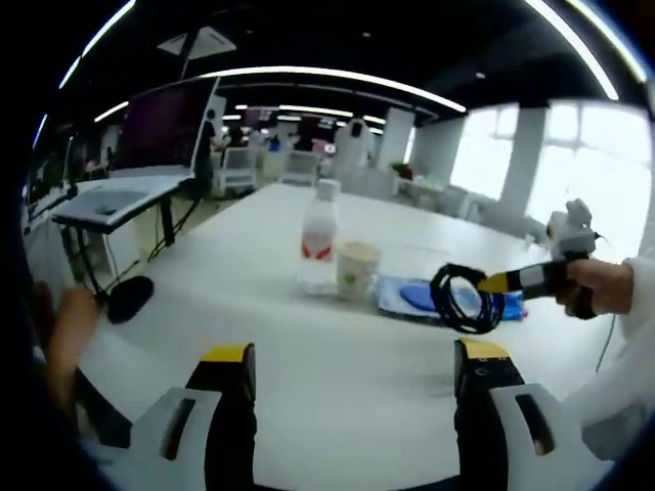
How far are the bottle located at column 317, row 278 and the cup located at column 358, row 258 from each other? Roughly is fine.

3 inches

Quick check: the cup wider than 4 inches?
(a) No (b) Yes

a

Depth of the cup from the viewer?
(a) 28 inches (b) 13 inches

b

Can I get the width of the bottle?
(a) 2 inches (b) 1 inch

a

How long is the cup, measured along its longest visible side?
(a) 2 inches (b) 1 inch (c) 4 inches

c

